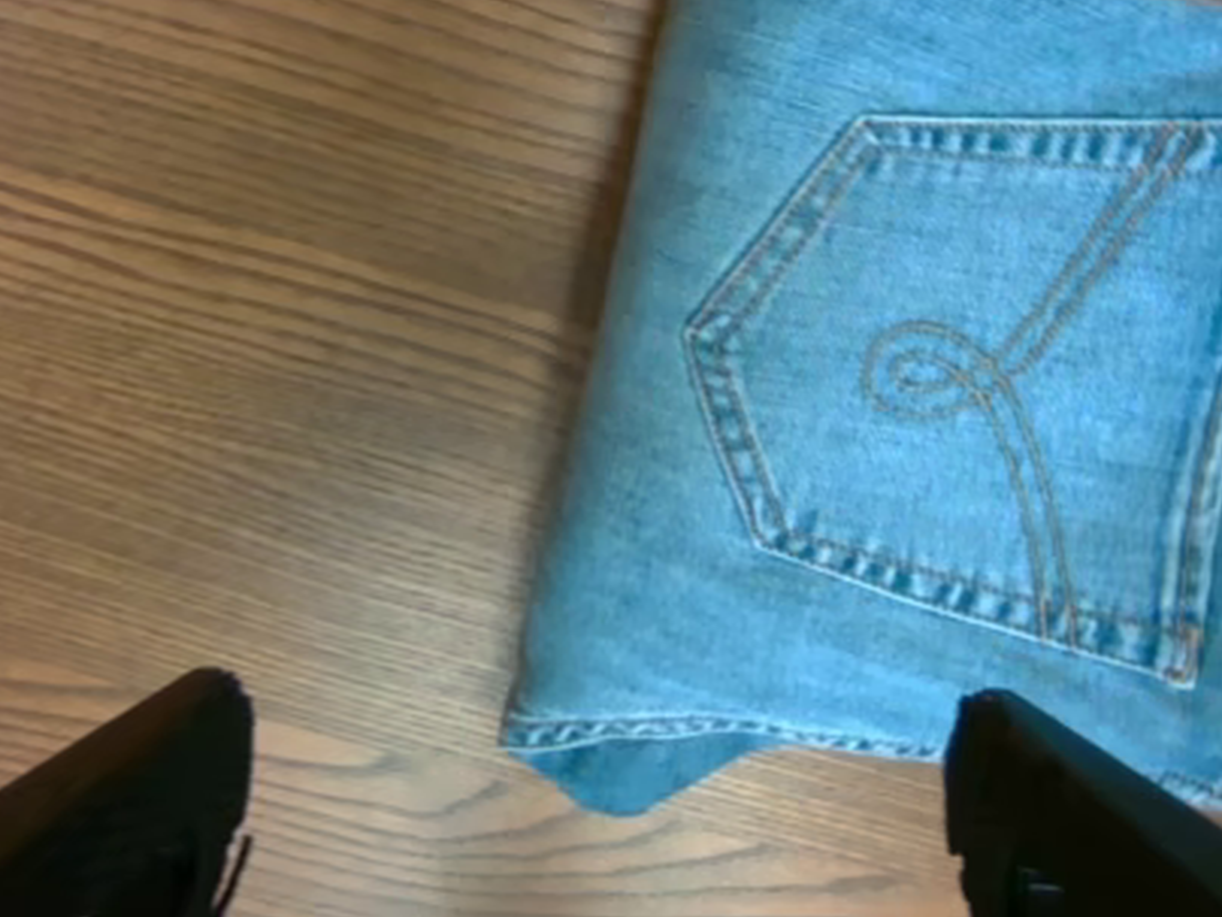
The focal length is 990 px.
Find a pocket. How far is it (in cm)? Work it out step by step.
Position in the image: (978, 334)
Opposite edges: (917, 604), (1029, 118)
Apparent size = sqrt((1029 - 917)^2 + (604 - 118)^2) = 499 px
Physical size ≈ 12.3 cm
Distance = focal length * physical size / apparent size = 990 * 12.3 / 499 = 24.4 cm
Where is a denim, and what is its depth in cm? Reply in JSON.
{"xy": [1078, 394], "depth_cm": 24.4}
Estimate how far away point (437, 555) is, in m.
0.312
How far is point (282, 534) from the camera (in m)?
0.311
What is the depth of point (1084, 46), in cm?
23.7
